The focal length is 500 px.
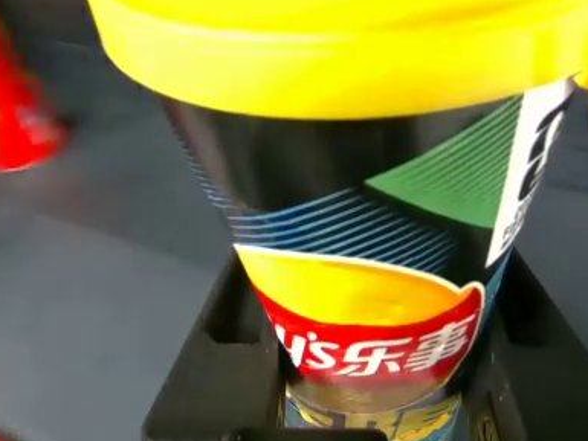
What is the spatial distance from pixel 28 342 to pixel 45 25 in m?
0.32

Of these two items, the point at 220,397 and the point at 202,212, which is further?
the point at 202,212

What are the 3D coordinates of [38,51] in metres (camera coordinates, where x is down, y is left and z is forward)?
(-0.171, 0.256, 0.516)

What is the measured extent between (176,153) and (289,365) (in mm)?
364

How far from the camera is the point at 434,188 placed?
52 millimetres

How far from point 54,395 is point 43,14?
1.169 feet

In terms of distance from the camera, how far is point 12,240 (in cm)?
38.4

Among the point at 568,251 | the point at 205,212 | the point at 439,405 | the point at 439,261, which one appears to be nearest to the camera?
the point at 439,261

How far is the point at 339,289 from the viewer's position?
6.4 centimetres

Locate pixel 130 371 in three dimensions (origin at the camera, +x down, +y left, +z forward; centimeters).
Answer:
(8.9, 9.5, 30.2)

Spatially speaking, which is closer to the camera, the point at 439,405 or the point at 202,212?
the point at 439,405

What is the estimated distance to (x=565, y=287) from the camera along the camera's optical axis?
0.30m

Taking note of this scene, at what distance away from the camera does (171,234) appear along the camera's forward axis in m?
0.37

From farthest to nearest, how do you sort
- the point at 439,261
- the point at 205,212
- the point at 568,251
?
the point at 205,212 → the point at 568,251 → the point at 439,261

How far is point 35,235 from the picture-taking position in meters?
0.39

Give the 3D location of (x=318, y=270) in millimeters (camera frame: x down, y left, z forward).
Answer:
(6, -3, 62)

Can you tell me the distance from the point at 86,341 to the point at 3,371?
0.161 ft

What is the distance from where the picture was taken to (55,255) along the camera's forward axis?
14.56 inches

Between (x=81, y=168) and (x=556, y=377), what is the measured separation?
0.42m

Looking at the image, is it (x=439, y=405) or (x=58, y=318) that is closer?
(x=439, y=405)

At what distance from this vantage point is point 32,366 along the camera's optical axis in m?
0.31

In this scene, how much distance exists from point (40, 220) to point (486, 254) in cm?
39.8

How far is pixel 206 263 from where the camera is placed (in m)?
0.35
